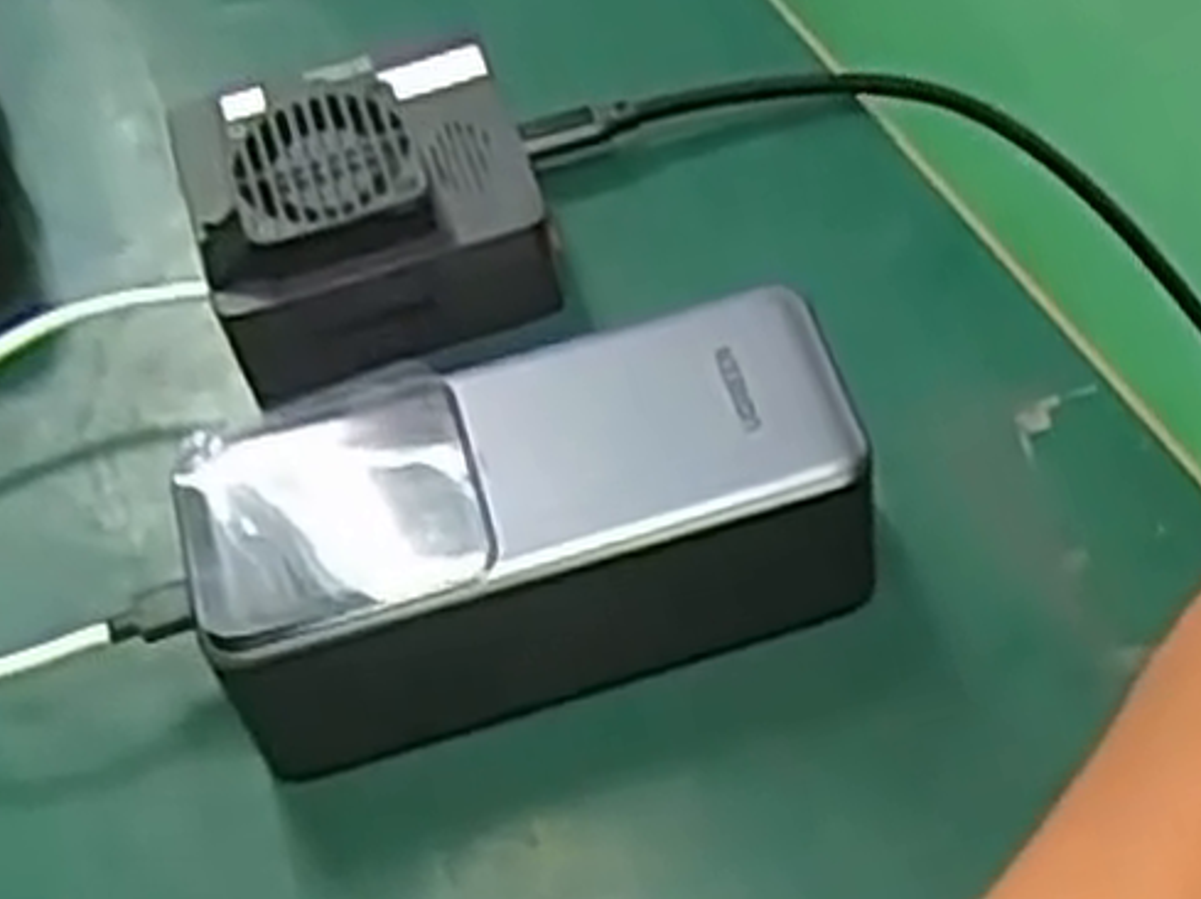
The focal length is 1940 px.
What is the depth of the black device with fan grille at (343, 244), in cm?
45.6
